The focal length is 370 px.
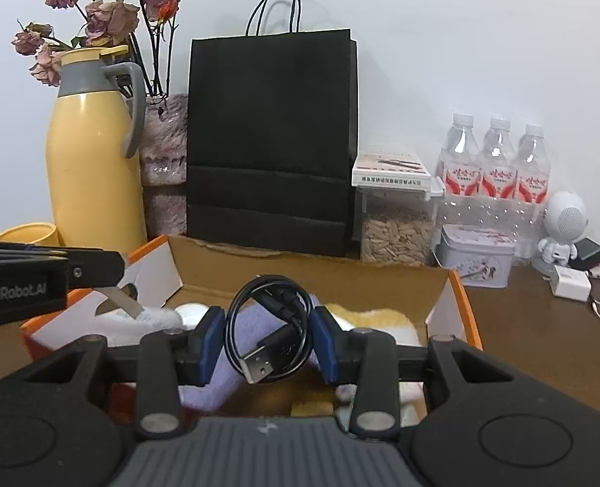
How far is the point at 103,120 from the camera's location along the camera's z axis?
40.5 centimetres

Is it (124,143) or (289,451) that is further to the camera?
(124,143)

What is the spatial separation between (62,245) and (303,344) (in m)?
0.448

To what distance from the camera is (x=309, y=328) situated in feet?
0.439

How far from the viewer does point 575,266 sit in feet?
1.592

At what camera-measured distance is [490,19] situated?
44.8 cm

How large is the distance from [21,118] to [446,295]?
1042 mm

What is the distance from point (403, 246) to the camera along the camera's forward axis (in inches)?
19.44

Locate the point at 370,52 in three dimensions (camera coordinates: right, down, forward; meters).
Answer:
(0.116, -0.298, 0.519)

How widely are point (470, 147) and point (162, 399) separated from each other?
55.5cm

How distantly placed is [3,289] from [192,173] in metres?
0.502

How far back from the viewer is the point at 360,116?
56.0cm

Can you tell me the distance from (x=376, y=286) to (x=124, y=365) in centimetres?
31.5

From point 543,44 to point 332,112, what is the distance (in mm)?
389

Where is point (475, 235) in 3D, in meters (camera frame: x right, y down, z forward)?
(0.246, -0.008, 0.474)

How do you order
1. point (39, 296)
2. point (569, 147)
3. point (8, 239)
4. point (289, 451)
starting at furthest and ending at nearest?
point (569, 147)
point (8, 239)
point (39, 296)
point (289, 451)

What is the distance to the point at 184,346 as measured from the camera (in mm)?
96

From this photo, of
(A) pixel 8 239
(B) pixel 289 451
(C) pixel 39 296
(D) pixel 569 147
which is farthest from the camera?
(D) pixel 569 147

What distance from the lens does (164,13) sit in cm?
35.4

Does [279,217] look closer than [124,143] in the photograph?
No

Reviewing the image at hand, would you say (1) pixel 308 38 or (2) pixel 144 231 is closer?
(1) pixel 308 38

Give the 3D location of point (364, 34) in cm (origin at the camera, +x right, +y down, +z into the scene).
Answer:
(10.8, -32.8, 51.0)

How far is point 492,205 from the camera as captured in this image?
50.6 cm
